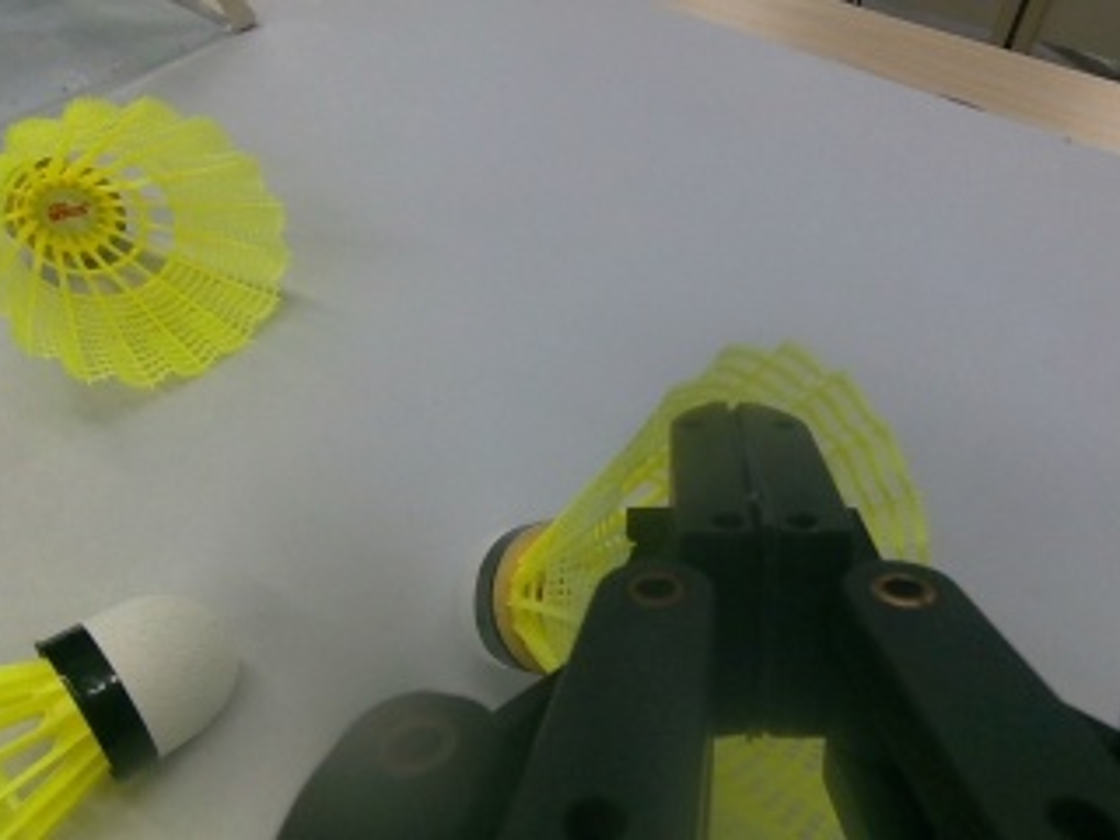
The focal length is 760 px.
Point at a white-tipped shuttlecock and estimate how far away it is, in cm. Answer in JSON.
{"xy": [547, 561], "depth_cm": 12.3}
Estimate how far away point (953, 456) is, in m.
0.183
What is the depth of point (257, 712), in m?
0.140
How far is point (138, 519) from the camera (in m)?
0.164
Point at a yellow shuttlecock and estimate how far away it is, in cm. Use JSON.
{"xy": [120, 222], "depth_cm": 20.9}
